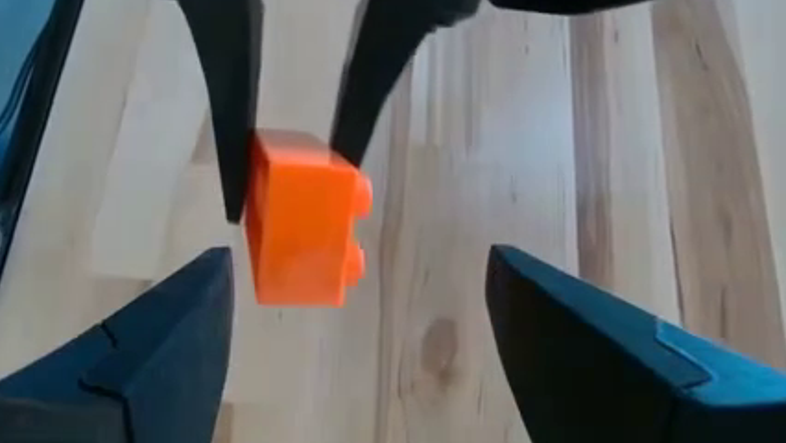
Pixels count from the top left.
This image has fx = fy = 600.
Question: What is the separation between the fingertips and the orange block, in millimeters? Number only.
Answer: 36

